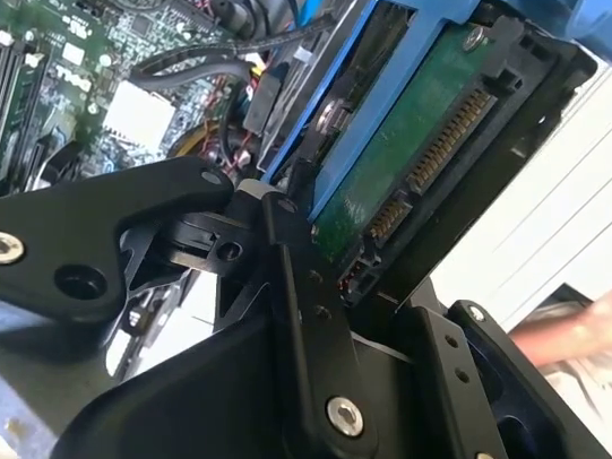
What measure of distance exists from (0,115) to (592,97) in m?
0.472

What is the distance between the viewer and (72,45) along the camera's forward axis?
0.330 meters

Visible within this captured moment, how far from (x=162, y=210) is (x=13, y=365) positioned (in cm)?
3.9

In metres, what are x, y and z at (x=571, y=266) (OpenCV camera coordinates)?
(0.276, 0.038, 0.459)

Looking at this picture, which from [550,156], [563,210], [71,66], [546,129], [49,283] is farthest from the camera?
[563,210]

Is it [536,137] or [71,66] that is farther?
[71,66]

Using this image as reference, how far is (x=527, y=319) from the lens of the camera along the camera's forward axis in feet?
2.167

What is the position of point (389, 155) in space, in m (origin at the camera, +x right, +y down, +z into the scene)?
(0.021, -0.018, 0.109)

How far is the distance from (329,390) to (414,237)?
0.047m

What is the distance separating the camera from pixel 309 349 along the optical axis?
0.244 ft

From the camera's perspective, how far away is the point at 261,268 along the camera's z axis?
101 millimetres

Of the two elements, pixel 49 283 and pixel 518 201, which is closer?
pixel 49 283

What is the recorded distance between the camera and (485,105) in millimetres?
90

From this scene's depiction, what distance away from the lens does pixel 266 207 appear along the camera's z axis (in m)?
0.112

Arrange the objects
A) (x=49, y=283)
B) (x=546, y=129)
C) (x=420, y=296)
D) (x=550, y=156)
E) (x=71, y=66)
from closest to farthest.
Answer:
(x=49, y=283)
(x=546, y=129)
(x=420, y=296)
(x=71, y=66)
(x=550, y=156)

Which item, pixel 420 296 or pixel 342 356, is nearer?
pixel 342 356

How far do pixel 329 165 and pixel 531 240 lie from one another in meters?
0.371

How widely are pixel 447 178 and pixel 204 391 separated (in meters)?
0.065

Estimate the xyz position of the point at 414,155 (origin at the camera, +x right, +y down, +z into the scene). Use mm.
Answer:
(24, -17, 100)

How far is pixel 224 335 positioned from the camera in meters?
0.080

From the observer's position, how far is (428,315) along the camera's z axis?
0.336 feet

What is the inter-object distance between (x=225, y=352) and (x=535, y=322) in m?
0.691

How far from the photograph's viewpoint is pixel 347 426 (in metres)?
0.065
